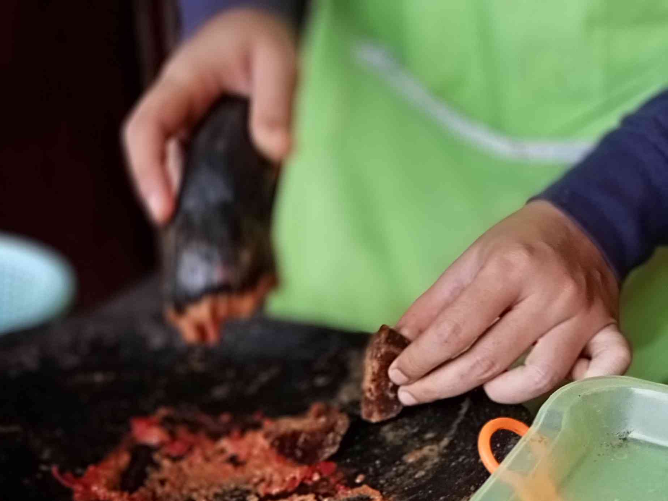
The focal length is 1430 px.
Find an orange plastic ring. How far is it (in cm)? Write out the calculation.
Location: (488, 437)
Edges: (480, 460), (512, 418)
Apparent size = √((512 - 480)² + (460 - 418)²) = 53 px
Physical size ≈ 2.6 cm
Distance from the camera = focal length × physical size / apparent size = 1430 × 2.6 / 53 = 70.2 cm
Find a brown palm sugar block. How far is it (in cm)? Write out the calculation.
Location: (379, 376)
Edges: (375, 422), (386, 325)
Apparent size = √((386 - 375)² + (422 - 325)²) = 98 px
Physical size ≈ 5.1 cm
Distance from the camera = focal length × physical size / apparent size = 1430 × 5.1 / 98 = 74.4 cm
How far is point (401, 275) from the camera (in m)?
1.078
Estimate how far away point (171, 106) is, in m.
0.917
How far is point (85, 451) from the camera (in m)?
0.853
